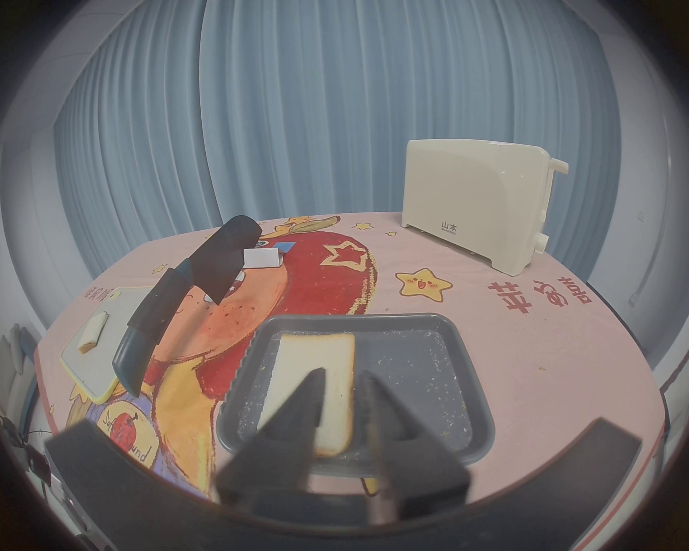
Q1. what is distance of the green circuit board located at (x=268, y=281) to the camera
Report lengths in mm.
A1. I don't see any green circuit board in this image.

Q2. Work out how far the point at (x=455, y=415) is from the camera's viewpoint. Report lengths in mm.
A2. 84 millimeters

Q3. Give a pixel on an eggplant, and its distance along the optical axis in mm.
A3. I can't see the eggplant here.

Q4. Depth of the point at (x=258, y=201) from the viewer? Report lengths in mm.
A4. 894 millimeters

